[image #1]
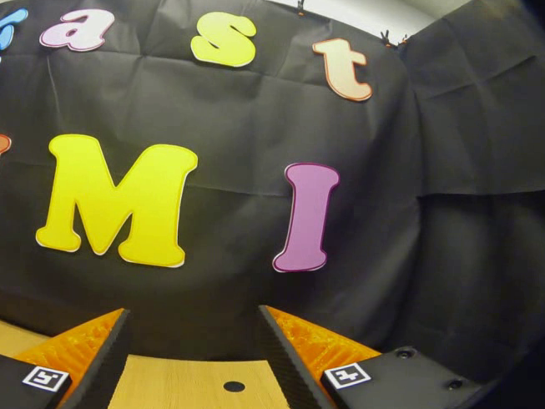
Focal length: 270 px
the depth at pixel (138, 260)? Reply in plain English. The camera is 517mm from pixel (138, 260).
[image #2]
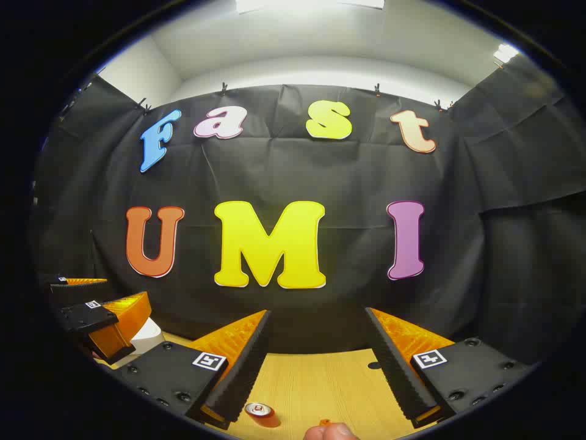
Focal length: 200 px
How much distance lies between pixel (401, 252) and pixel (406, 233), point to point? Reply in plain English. It's about 75mm.
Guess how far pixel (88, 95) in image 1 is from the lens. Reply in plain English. The camera is 491mm from pixel (88, 95) in image 1.
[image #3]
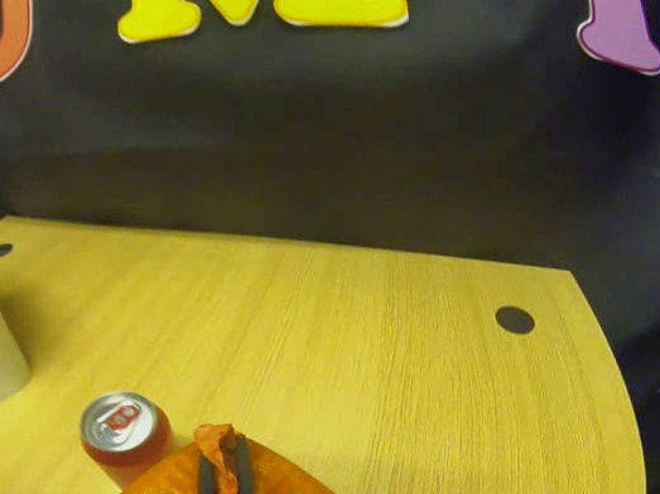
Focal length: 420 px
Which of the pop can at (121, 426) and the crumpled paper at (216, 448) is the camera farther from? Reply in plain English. The pop can is further away.
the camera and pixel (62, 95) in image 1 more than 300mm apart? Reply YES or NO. YES
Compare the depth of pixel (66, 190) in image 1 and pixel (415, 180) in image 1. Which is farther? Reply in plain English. Looks like pixel (415, 180) in image 1.
